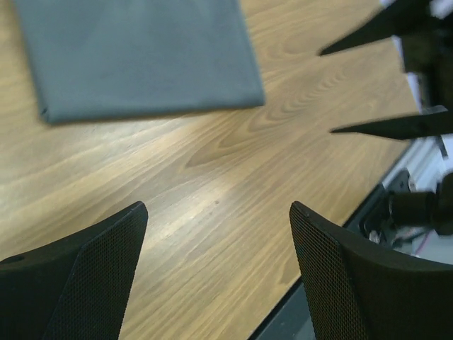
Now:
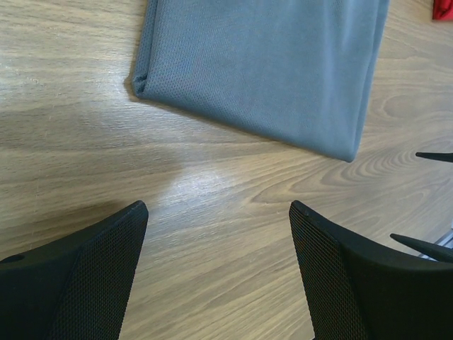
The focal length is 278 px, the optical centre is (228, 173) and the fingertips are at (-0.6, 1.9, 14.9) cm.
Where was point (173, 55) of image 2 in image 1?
[59, 86]
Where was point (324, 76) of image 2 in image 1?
[198, 49]
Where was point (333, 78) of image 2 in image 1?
[210, 47]
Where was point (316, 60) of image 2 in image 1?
[185, 40]
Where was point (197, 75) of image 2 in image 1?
[84, 92]
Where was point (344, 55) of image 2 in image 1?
[211, 26]
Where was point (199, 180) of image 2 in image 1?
[131, 166]
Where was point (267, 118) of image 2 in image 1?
[161, 100]
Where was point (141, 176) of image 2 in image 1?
[80, 178]
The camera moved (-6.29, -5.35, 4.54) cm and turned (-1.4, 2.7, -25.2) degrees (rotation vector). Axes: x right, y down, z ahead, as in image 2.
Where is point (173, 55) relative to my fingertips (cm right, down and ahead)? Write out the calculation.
In image 1: (59, 86)
Lens distortion: small
With the camera's turn undone = (59, 86) rotated by (1.4, -2.7, 25.2) degrees = (96, 7)
Parallax in x = 96 - 173 = -77 px
Pixels from centre = 96 - 228 = -132 px
Depth = (focal length * move right - pixels from centre * move ahead) / parallax = (278 * (-6.29) - (-132) * 4.54) / (-77) = (-1748.62 - (-599.28)) / (-77) = -1149.34 / (-77) = 14.9 cm
Right of the camera = (x - centre x) * depth / focal length = (173 - 228) * 14.9 / 278 = -2.9 cm
Down from the camera = (y - centre y) * depth / focal length = (55 - 173) * 14.9 / 278 = -6.3 cm
Offset = (right, down, depth) - fingertips = (-2.9, -6.3, 14.9) - (-0.6, 1.9, 14.9) = (-2.3, -8.2, 0.0) cm
Would the fingertips close on that exact spot? no
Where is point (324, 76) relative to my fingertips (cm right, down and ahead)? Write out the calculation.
In image 1: (198, 49)
Lens distortion: small
With the camera's turn undone = (198, 49) rotated by (1.4, -2.7, 25.2) degrees = (243, 37)
Parallax in x = 243 - 324 = -81 px
Pixels from centre = 243 - 228 = 15 px
Depth = (focal length * move right - pixels from centre * move ahead) / parallax = (278 * (-6.29) - 15 * 4.54) / (-81) = (-1748.62 - 68.1) / (-81) = -1816.72 / (-81) = 22.4 cm
Right of the camera = (x - centre x) * depth / focal length = (324 - 228) * 22.4 / 278 = 7.7 cm
Down from the camera = (y - centre y) * depth / focal length = (76 - 173) * 22.4 / 278 = -7.8 cm
Offset = (right, down, depth) - fingertips = (7.7, -7.8, 22.4) - (-0.6, 1.9, 14.9) = (8.3, -9.7, 7.5) cm
Would the fingertips close on that exact spot? no
